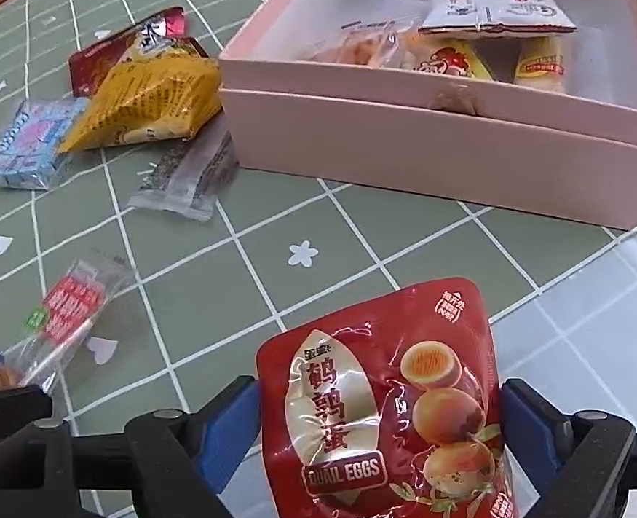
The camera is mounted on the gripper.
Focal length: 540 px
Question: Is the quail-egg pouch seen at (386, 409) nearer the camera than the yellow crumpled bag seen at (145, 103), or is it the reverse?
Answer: The quail-egg pouch.

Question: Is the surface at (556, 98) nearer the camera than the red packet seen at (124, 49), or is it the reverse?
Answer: The surface at (556, 98).

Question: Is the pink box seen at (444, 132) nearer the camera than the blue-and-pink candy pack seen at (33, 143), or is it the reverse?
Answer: The pink box.

